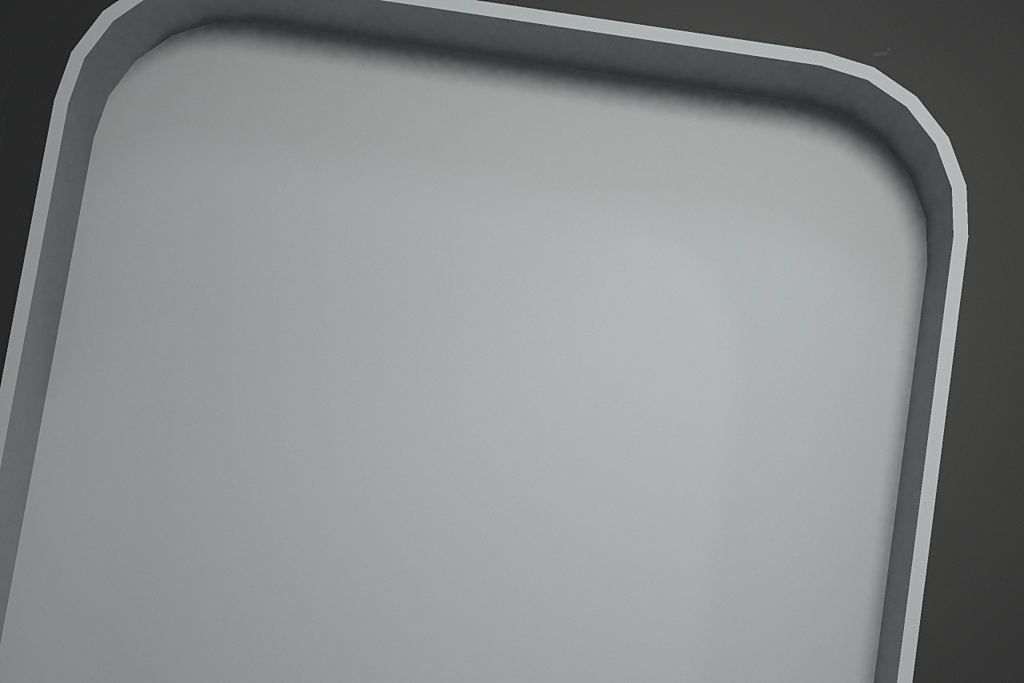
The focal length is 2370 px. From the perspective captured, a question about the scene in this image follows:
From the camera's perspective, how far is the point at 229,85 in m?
0.534

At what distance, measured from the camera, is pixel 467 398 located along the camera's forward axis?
20.61 inches

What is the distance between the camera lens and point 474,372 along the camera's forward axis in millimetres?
524

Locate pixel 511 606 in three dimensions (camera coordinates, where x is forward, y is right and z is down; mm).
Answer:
(516, 0, 58)

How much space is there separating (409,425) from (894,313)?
110 mm

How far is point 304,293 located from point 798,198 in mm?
112

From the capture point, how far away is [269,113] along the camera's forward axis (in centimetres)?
53.3

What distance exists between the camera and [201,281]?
1.730 ft

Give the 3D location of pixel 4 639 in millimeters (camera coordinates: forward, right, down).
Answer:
(515, -110, 65)

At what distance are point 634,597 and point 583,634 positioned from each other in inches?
0.54

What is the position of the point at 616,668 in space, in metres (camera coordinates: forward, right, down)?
(0.514, 0.023, 0.071)

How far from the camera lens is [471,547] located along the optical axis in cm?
51.8

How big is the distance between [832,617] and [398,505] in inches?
3.85

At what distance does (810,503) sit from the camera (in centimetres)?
52.0

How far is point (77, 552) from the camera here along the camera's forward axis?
1.699 ft

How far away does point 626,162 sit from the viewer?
53.2 cm

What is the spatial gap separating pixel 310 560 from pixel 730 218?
0.120 metres

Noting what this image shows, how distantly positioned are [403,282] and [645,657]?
0.098 m
